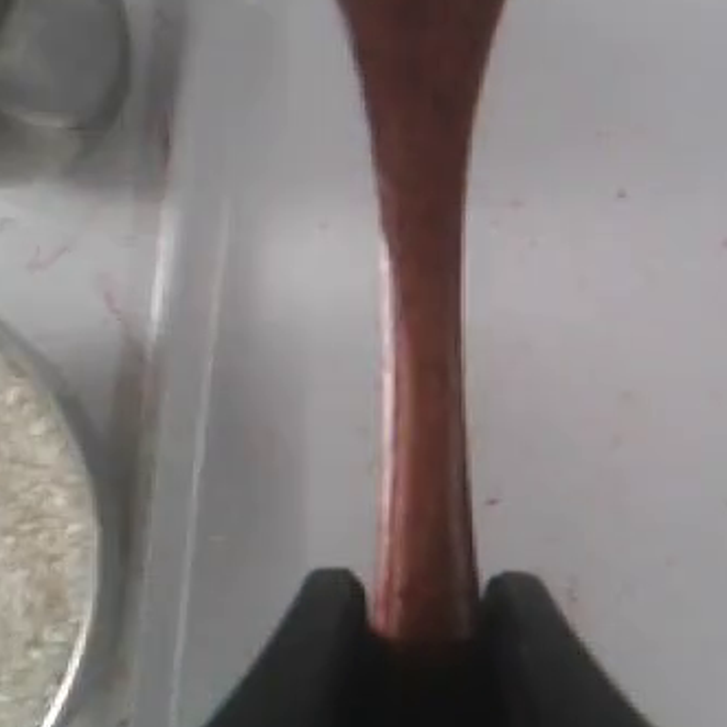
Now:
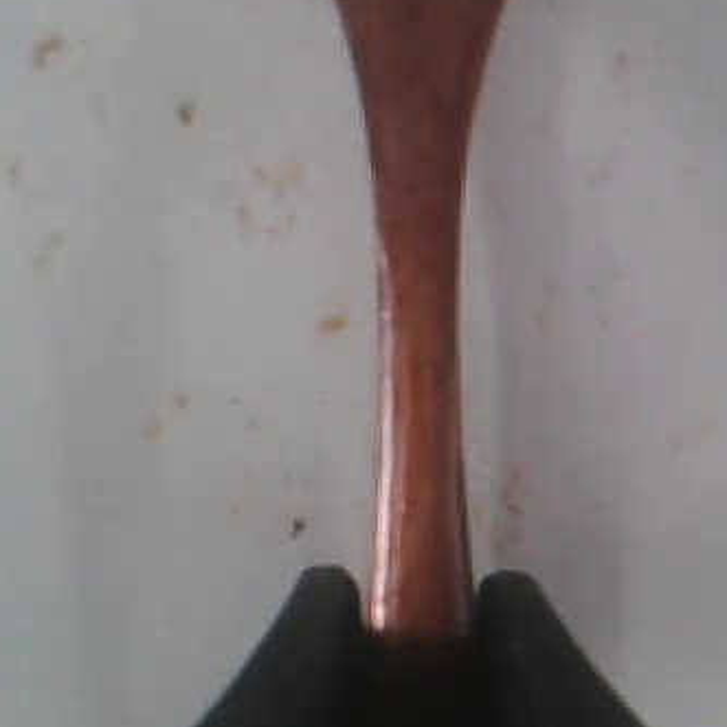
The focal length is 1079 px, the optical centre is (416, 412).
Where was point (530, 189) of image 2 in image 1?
[587, 481]
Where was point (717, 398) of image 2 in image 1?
[682, 588]
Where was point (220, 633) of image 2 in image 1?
hidden
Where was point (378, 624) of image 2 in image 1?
moved
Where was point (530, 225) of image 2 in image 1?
[586, 497]
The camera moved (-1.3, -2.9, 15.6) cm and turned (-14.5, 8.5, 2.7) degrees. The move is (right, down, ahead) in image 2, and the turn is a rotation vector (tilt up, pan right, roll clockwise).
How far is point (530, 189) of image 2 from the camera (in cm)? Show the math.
Match in image 1: (587, 481)
Lens distortion: small
With the camera's turn undone = (587, 481) rotated by (14.5, -8.5, -2.7) degrees = (423, 201)
Parallax in x = 423 - 530 = -107 px
Pixels from centre = 423 - 416 = 7 px
Depth = (focal length * move right - pixels from centre * move ahead) / parallax = (1079 * (-1.3) - 7 * 15.6) / (-107) = (-1402.7 - 109.2) / (-107) = -1511.9 / (-107) = 14.1 cm
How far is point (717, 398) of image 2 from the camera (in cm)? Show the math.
Match in image 1: (682, 588)
Lens distortion: small
With the camera's turn undone = (682, 588) rotated by (14.5, -8.5, -2.7) degrees = (516, 303)
Parallax in x = 516 - 717 = -201 px
Pixels from centre = 516 - 416 = 100 px
Depth = (focal length * move right - pixels from centre * move ahead) / parallax = (1079 * (-1.3) - 100 * 15.6) / (-201) = (-1402.7 - 1560) / (-201) = -2962.7 / (-201) = 14.7 cm
